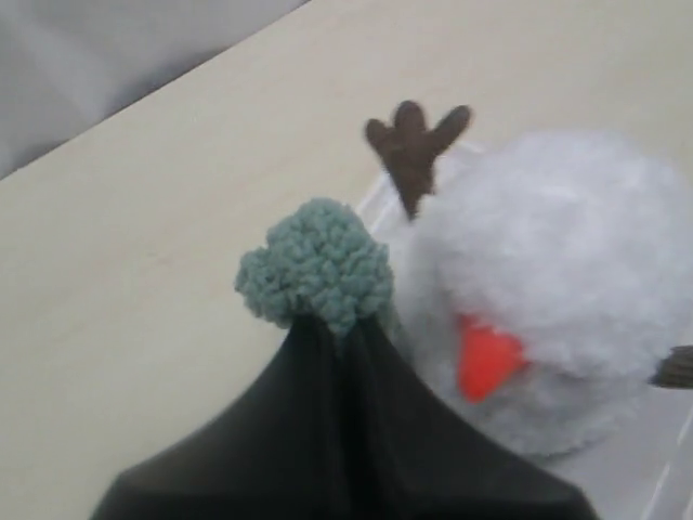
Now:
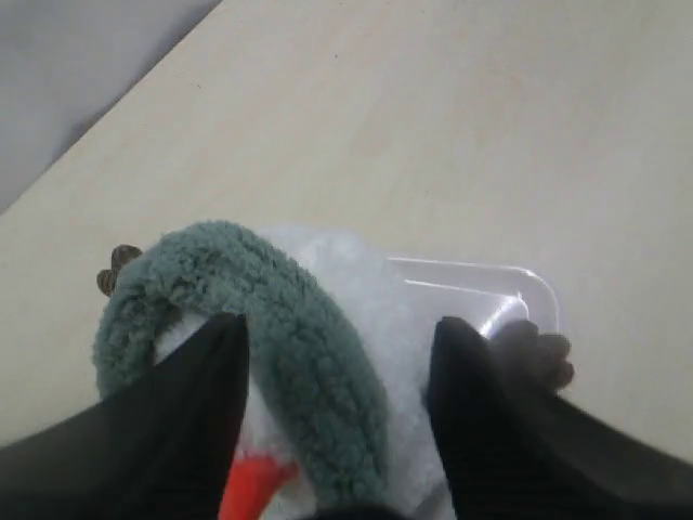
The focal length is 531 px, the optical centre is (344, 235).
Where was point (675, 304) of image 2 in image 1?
out of view
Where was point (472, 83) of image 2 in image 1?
out of view
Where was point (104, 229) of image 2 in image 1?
[327, 85]
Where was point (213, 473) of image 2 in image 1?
on the gripper
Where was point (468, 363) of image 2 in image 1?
on the gripper
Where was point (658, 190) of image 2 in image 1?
out of view
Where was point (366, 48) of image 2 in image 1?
out of view
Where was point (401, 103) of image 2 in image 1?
[669, 52]
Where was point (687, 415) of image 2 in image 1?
out of view
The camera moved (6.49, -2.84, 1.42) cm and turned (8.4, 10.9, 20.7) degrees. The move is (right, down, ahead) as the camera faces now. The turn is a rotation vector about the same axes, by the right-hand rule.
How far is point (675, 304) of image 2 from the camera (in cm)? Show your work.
Match in image 1: out of view, so can't triangulate
Estimated depth ≈ 33.4 cm
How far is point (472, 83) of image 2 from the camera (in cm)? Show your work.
Match in image 1: out of view, so can't triangulate
Estimated depth ≈ 45.5 cm
